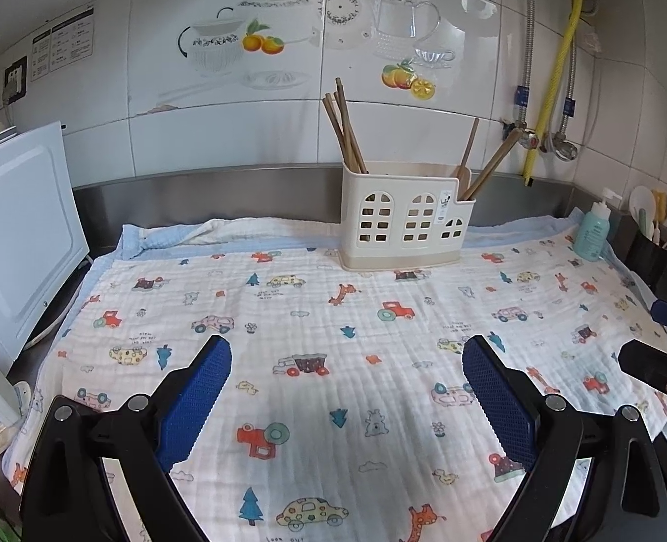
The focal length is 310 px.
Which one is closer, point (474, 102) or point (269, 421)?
point (269, 421)

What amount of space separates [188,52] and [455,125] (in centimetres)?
48.2

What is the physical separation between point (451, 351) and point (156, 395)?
30.0cm

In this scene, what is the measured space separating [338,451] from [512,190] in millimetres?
595

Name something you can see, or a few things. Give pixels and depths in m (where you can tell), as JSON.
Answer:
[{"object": "teal pump bottle", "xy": [593, 231], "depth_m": 0.457}, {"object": "printed cloth", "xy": [343, 355], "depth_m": 0.307}, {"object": "white microwave", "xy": [7, 241]}, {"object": "cream plastic utensil holder", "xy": [405, 216], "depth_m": 0.389}]

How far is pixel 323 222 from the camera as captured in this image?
1.717 ft

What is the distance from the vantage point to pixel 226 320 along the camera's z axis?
13.26 inches

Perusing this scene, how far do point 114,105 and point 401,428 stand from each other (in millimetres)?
609

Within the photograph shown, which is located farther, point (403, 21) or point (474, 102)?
point (474, 102)

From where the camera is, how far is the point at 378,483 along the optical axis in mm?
194

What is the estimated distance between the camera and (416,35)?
0.38 m

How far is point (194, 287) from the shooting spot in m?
0.38

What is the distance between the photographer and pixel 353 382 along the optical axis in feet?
0.91

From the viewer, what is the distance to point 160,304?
34.7cm

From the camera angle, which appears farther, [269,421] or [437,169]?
[437,169]

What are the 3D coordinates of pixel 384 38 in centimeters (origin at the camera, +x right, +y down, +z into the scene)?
(7.8, -37.1, 38.0)

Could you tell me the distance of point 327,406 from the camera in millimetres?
255

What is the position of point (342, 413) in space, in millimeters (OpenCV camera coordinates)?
(7, 126, 249)
